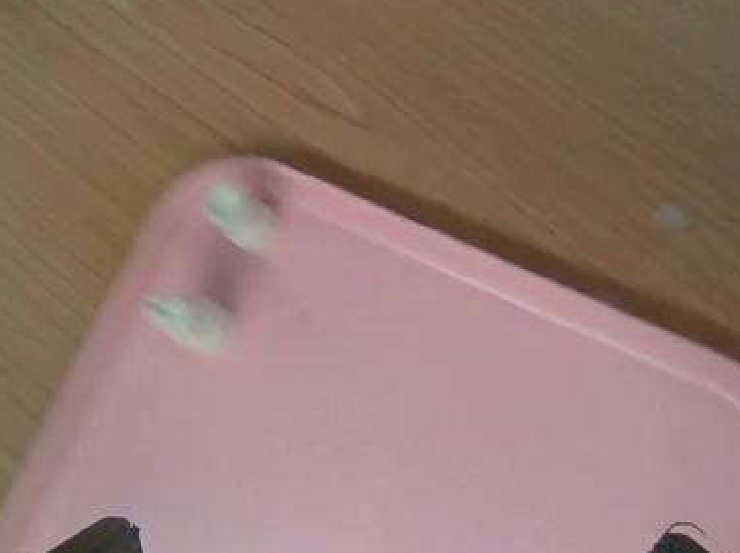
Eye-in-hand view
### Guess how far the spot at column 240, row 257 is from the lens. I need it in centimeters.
It's roughly 26.5 cm from the lens.

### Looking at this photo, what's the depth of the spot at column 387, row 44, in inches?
Close to 10.7 in.

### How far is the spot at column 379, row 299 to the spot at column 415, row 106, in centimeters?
I'd say 6.8 cm.

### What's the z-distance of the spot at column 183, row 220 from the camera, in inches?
Somewhere near 10.4 in.

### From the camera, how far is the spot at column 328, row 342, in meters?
Close to 0.255 m.

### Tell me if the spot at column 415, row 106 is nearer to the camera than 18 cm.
no

